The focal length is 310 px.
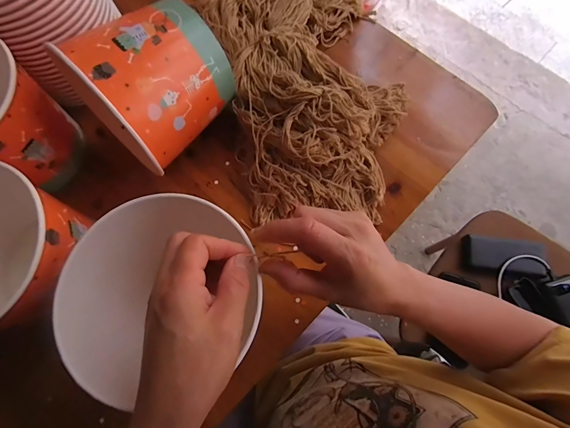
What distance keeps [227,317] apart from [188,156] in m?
0.285

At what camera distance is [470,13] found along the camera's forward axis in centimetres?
142.2

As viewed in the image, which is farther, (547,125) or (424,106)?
(547,125)

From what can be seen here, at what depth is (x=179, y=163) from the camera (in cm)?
42.1

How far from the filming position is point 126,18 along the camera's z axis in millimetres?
310

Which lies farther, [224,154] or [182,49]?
[224,154]

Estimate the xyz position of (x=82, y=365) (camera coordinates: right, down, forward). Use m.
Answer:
(-0.153, 0.114, 0.234)

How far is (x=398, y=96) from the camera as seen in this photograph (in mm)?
408

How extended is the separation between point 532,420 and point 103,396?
0.309 metres

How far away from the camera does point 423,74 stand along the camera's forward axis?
43.3 cm

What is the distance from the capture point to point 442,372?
344mm

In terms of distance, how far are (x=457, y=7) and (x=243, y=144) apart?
1590 mm

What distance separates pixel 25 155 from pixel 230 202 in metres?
0.229

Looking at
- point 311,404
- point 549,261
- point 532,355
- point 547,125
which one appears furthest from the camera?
point 547,125

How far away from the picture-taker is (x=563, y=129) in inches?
44.89

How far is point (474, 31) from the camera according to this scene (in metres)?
1.260

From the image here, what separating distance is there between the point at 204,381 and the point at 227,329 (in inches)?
1.24

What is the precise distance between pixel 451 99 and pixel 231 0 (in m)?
0.323

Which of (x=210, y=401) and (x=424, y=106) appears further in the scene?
(x=424, y=106)

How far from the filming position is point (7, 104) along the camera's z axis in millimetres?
307

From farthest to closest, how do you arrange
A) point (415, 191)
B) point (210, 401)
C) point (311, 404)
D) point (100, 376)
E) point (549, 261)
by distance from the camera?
1. point (549, 261)
2. point (415, 191)
3. point (311, 404)
4. point (100, 376)
5. point (210, 401)

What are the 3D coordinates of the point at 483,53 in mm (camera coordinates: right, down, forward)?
(770, -623, 1206)

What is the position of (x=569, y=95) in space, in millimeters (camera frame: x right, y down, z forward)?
(1074, -447, 1173)
